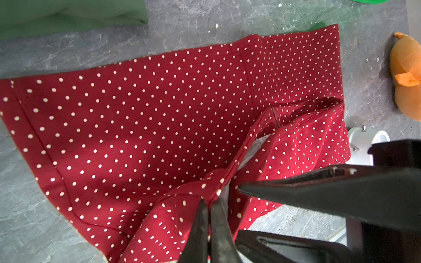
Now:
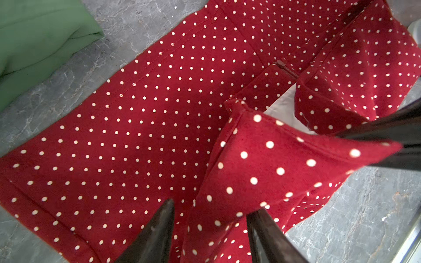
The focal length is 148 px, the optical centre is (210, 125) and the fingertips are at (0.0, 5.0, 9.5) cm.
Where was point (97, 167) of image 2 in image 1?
[95, 122]
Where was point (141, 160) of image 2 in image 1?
[134, 134]
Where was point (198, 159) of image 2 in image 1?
[178, 153]
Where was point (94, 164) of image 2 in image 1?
[94, 119]
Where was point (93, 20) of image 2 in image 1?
[144, 7]
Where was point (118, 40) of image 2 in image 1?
[155, 32]
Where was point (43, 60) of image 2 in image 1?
[89, 18]
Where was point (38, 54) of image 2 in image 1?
[90, 14]
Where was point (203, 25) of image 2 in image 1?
[223, 57]
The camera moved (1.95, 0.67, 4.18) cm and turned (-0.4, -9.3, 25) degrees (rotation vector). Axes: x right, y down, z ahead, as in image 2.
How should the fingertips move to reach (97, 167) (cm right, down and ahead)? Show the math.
In image 1: (95, 122)
Lens distortion: small
Corrected for the turn = (95, 122) rotated by (0.4, 9.3, -25) degrees = (137, 161)
Parallax in x = 137 - 97 = 40 px
Pixels from centre = 137 - 210 = -73 px
Depth = (focal length × move right - pixels from centre × move ahead) / parallax = (148 × 1.95 - (-73) × 4.18) / 40 = (288.6 - (-305.14)) / 40 = 593.74 / 40 = 14.8 cm
Right of the camera ≈ -11.4 cm
Down from the camera ≈ 4.0 cm
Offset = (right, down, depth) - fingertips = (-11.4, 4.0, 14.8) - (0.0, 5.0, 9.5) = (-11.4, -1.0, 5.3) cm
Would closing now pinch that exact spot? no
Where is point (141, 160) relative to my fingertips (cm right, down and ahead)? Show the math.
In image 1: (134, 134)
Lens distortion: small
Corrected for the turn = (134, 134) rotated by (0.4, 9.3, -25) degrees = (171, 157)
Parallax in x = 171 - 141 = 30 px
Pixels from centre = 171 - 210 = -39 px
Depth = (focal length × move right - pixels from centre × move ahead) / parallax = (148 × 1.95 - (-39) × 4.18) / 30 = (288.6 - (-163.02)) / 30 = 451.62 / 30 = 15.1 cm
Right of the camera ≈ -7.1 cm
Down from the camera ≈ 3.4 cm
Offset = (right, down, depth) - fingertips = (-7.1, 3.4, 15.1) - (0.0, 5.0, 9.5) = (-7.1, -1.6, 5.6) cm
Would closing now pinch that exact spot? no
